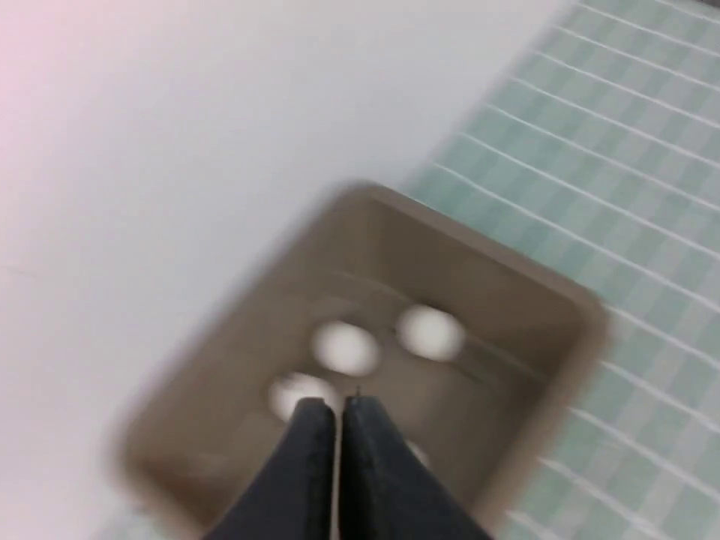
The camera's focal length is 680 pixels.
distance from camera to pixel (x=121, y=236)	37.1 centimeters
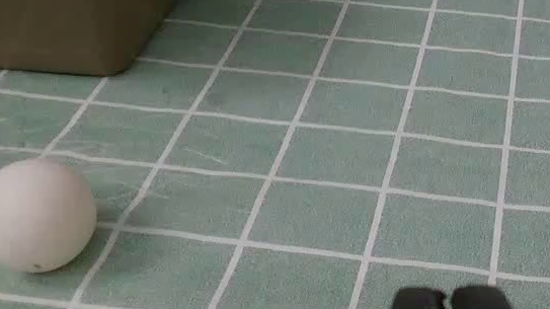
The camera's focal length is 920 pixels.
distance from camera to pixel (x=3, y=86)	45.4 centimeters
